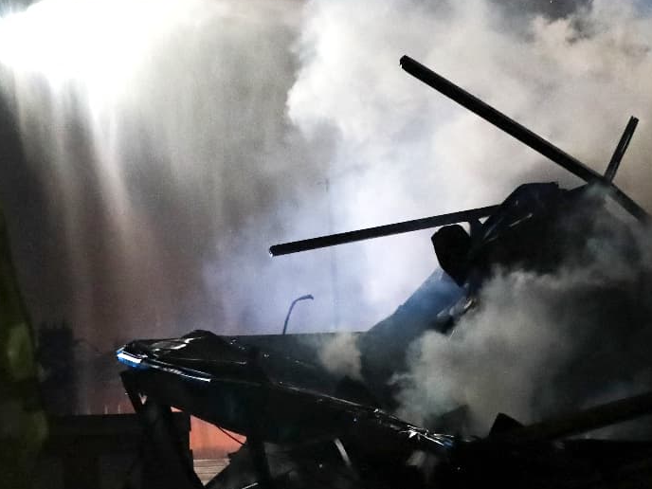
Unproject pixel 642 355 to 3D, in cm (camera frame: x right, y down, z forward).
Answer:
(173, 62, 750)

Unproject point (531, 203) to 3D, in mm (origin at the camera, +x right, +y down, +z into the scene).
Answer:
(1273, -253, 8510)

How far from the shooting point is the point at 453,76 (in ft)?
50.6

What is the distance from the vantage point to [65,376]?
179 feet

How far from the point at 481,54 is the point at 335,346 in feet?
20.6

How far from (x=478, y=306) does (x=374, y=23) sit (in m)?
8.30

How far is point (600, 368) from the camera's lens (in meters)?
7.65

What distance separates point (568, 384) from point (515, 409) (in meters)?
0.34

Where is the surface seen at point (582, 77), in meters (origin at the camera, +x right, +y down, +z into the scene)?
(2.74, -1.79, 14.78)

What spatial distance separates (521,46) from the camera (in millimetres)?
15171

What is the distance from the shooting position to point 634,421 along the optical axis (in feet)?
22.4

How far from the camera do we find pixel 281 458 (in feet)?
33.1

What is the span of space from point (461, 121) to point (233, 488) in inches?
246

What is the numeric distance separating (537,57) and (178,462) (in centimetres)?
787

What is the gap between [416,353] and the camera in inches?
358

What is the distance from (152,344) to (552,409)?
8.41ft

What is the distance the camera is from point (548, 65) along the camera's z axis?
1499 centimetres

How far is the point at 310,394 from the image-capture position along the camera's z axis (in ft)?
23.1
